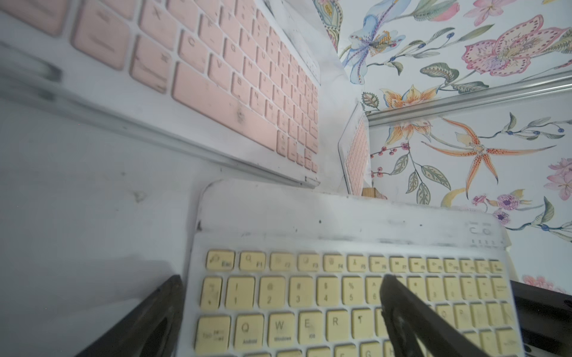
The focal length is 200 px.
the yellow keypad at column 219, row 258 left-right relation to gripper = left
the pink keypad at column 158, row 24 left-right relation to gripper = left
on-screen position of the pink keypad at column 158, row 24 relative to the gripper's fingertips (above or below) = above
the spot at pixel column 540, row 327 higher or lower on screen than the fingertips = lower
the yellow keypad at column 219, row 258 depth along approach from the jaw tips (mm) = 14
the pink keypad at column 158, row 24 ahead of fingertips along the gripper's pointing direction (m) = 0.040
